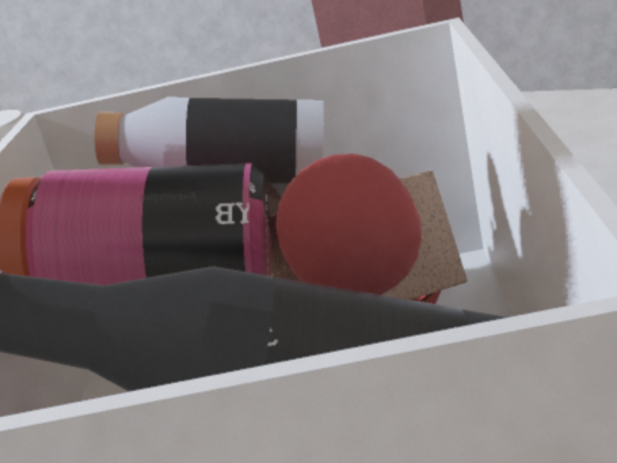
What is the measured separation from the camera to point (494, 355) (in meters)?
0.256

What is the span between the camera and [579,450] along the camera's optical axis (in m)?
0.269

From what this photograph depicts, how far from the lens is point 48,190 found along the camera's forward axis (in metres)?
0.454

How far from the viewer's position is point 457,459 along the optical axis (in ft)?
0.885

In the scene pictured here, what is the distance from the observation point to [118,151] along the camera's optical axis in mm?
522

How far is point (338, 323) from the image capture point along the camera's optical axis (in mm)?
333

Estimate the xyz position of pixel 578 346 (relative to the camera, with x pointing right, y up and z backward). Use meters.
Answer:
(0.075, -0.032, -0.255)

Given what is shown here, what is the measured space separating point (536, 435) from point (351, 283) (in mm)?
171

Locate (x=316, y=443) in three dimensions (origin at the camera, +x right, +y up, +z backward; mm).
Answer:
(2, -62, -267)

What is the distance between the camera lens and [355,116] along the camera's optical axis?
63.4 cm

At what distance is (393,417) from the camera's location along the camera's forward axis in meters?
0.263

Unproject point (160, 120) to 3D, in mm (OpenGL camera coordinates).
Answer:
(-82, 61, -513)

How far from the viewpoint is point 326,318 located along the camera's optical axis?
333 mm

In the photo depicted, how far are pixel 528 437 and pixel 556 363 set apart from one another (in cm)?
2.6
